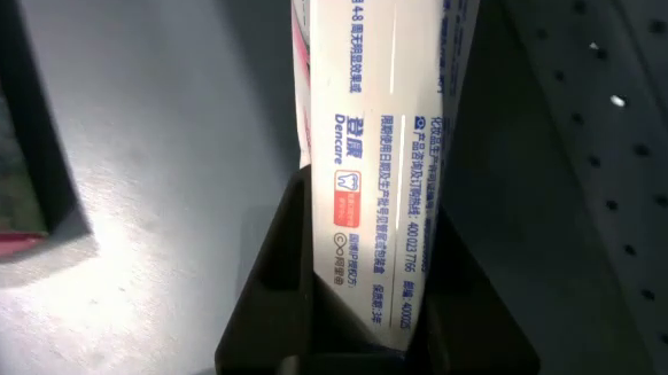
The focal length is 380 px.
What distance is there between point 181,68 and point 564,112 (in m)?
0.20

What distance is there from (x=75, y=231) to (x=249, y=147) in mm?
84

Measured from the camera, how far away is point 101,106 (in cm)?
16.9

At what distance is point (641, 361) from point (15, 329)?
30.9 centimetres

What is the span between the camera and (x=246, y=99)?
0.18 metres

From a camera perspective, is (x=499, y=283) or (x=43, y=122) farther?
(x=499, y=283)

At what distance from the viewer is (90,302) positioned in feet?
0.52

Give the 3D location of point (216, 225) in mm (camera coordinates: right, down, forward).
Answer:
(-56, 18, 178)

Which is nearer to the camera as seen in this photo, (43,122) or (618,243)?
(43,122)

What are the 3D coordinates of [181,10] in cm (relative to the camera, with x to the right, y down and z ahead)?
(-7.5, -8.7, 18.3)

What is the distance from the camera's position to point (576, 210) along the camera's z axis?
214 millimetres

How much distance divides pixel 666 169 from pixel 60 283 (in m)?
0.27

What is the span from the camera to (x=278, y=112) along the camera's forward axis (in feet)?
0.61

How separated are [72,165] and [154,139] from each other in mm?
35

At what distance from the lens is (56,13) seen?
16.8 centimetres

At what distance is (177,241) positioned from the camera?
0.17 meters

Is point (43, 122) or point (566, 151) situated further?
point (566, 151)

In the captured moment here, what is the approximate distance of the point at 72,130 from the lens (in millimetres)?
163

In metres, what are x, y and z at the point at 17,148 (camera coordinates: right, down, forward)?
(-0.131, -0.016, 0.151)

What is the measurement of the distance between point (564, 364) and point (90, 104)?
27.7 centimetres

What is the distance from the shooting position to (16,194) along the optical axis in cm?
14.0
